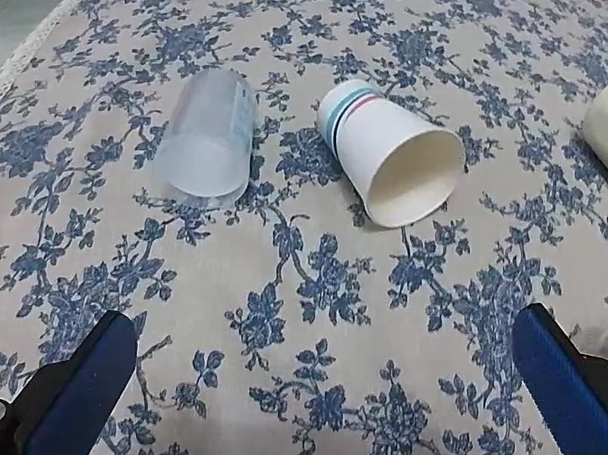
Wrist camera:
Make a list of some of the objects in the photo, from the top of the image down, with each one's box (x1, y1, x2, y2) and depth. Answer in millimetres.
translucent plastic cup: [155, 68, 257, 209]; 280 mm
white paper cup: [317, 80, 464, 228]; 271 mm

